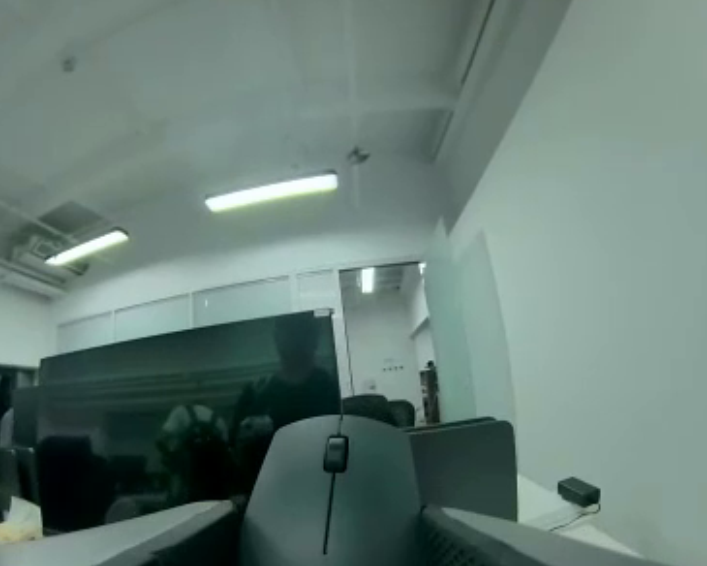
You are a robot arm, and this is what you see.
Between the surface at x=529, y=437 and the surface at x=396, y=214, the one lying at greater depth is the surface at x=396, y=214.
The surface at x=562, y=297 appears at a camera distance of 154 cm.
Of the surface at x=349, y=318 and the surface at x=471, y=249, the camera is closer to the surface at x=471, y=249.
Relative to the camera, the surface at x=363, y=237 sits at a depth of 379 cm.
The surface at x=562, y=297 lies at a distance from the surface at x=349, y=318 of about 244 cm.
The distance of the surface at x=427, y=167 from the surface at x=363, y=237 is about 145 cm.
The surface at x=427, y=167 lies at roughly 417 cm from the camera.
